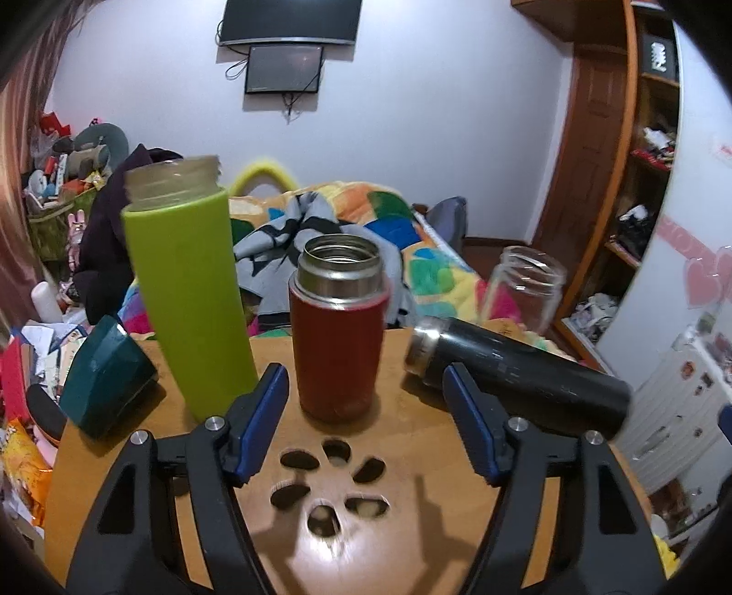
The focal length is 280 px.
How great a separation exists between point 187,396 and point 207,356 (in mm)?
50

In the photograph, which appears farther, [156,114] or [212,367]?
[156,114]

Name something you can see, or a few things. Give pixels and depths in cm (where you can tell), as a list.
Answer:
- round wooden table [412, 458]: 17.5 cm
- tall green bottle [188, 293]: 12.2 cm
- clear glass jar [522, 289]
- red cup [337, 339]: 15.2 cm

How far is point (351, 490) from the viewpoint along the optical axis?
0.150 meters

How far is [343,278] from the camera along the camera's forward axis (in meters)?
0.141

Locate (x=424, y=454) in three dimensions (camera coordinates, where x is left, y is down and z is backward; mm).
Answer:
(-42, 115, -177)

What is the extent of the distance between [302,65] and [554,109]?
77.01 inches

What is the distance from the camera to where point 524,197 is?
78.27 inches

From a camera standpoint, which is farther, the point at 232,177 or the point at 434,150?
the point at 434,150

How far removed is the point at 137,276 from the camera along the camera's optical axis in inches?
4.44

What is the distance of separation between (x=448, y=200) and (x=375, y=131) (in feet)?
2.070

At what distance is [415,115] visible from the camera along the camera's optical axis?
1437mm

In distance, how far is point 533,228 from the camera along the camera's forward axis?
2141 millimetres

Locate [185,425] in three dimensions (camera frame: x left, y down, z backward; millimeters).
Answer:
(141, 101, -169)

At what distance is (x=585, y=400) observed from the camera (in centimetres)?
15.6

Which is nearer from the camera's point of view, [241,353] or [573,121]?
[241,353]

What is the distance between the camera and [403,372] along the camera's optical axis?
24.9cm

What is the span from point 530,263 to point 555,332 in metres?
1.461
